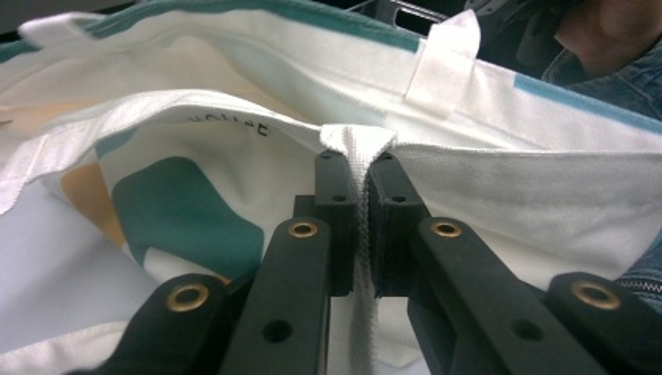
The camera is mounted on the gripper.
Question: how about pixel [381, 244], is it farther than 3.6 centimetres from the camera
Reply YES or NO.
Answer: YES.

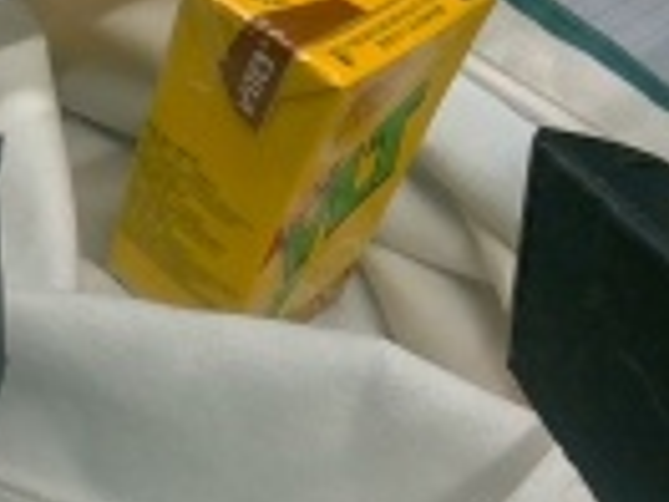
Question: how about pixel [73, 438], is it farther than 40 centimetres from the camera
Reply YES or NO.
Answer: NO.

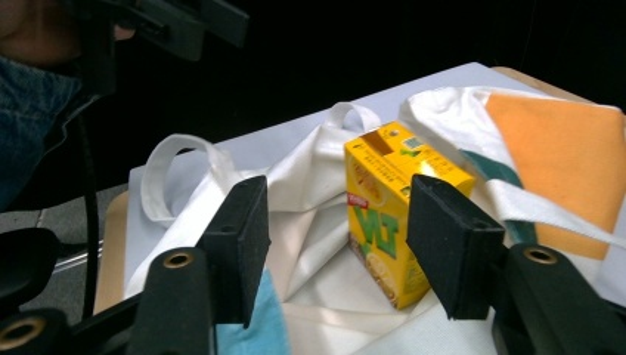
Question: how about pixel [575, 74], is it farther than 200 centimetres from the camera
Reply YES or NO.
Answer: NO.

